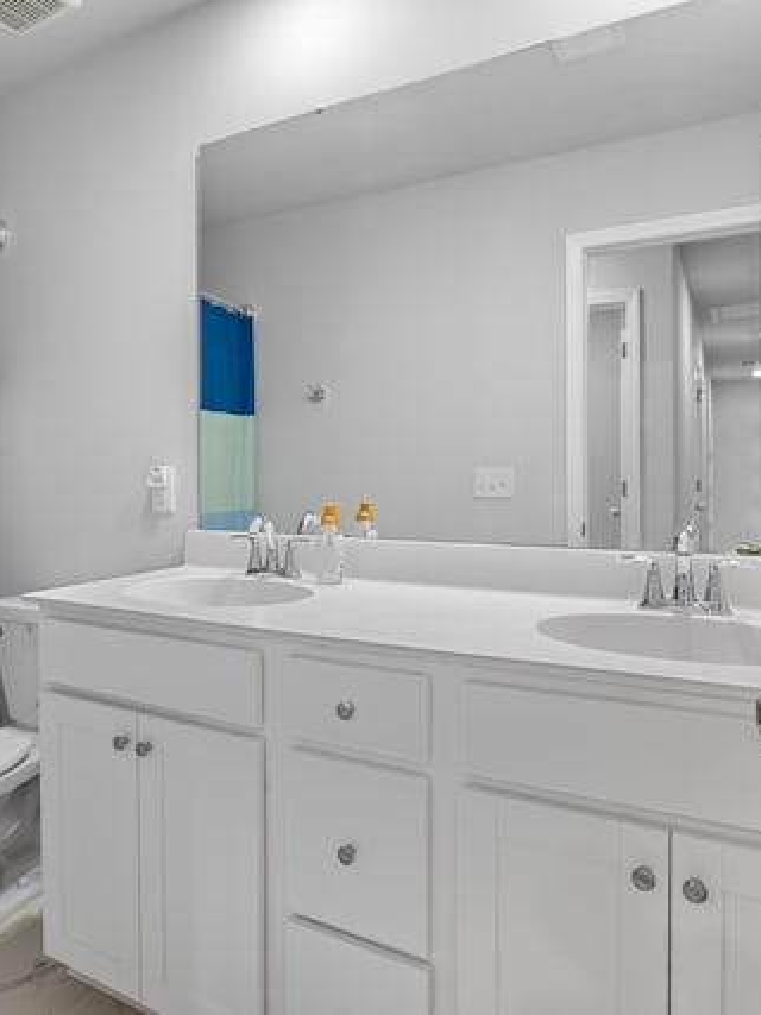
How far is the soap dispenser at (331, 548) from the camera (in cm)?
175.5
